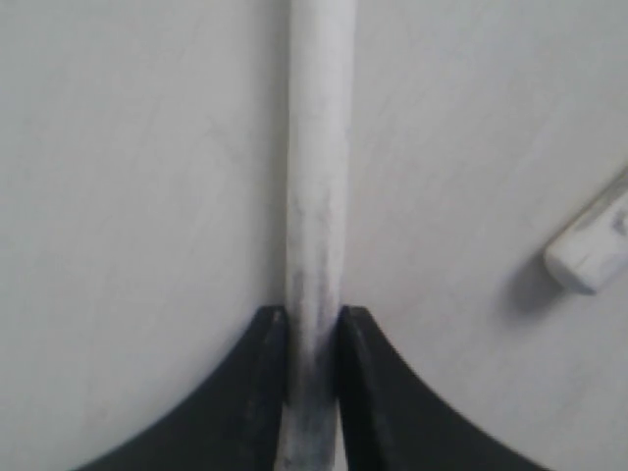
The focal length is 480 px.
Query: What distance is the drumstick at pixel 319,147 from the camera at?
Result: About 0.113 m.
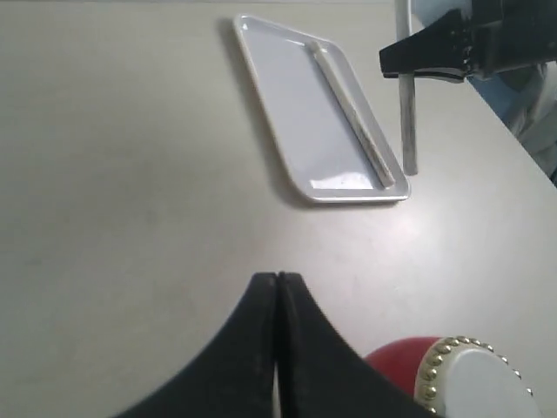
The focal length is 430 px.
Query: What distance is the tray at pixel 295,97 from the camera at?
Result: About 0.509 m.
